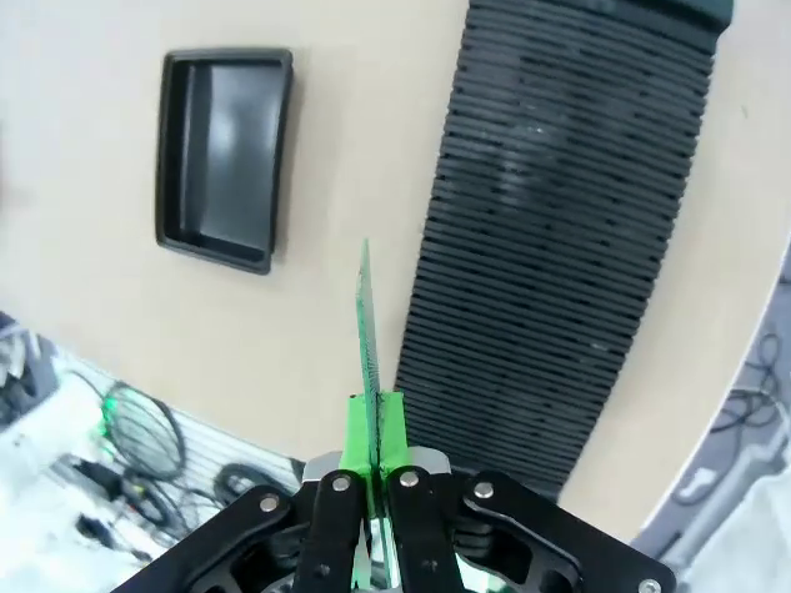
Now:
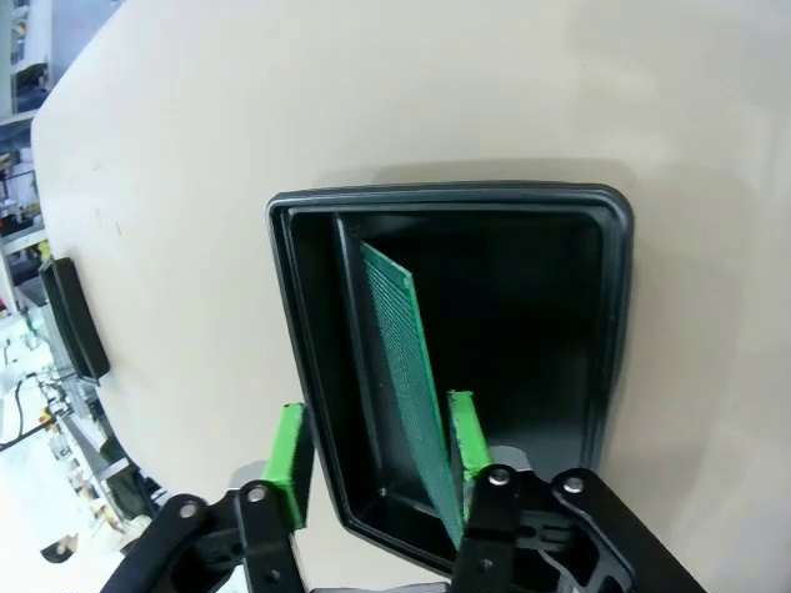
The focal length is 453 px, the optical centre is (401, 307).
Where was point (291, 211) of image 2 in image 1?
[175, 59]
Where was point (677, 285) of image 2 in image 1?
[320, 96]
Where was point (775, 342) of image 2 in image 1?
[361, 121]
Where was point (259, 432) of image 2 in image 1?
[113, 210]
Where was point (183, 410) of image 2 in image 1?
[57, 214]
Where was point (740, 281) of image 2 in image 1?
[345, 95]
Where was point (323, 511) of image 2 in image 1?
[143, 265]
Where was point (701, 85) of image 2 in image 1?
[340, 22]
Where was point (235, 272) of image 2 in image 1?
[129, 101]
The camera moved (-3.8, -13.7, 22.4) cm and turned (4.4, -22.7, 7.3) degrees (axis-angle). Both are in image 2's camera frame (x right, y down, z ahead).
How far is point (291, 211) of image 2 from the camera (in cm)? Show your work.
Match in image 1: (175, 59)
Lens distortion: too large to triangulate
Depth by eye ≈ 17.5 cm
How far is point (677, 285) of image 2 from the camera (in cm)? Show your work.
Match in image 1: (320, 96)
Lens distortion: too large to triangulate
Depth by eye ≈ 12.9 cm
